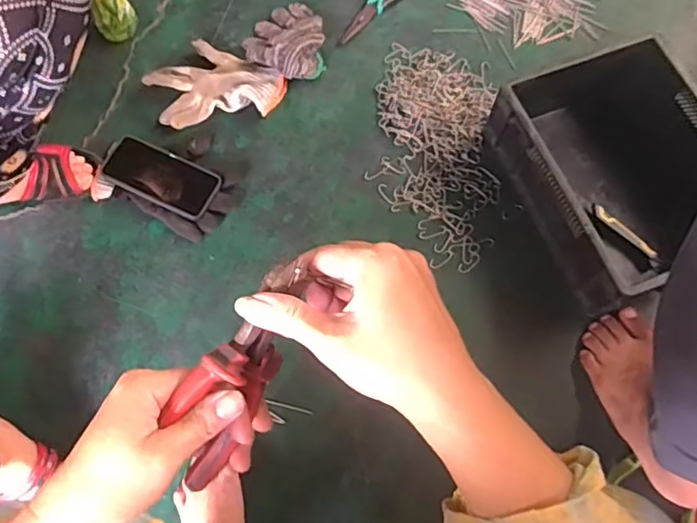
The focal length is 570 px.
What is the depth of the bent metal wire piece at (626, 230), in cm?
82.5
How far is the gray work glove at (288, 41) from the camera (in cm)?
95.0
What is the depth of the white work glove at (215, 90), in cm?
92.8
